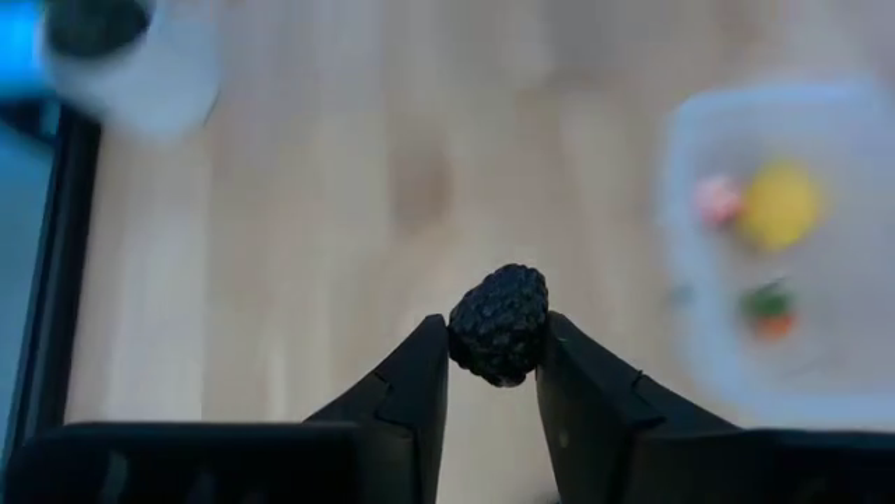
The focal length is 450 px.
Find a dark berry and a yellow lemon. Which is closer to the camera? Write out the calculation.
Dark berry: at (498, 315), depth ≈ 10.2 cm
Yellow lemon: at (781, 198), depth ≈ 27.7 cm
Comparison: 10.2 < 27.7
Closer: dark berry
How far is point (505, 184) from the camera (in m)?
0.351
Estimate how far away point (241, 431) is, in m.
0.036
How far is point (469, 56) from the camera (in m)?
0.391
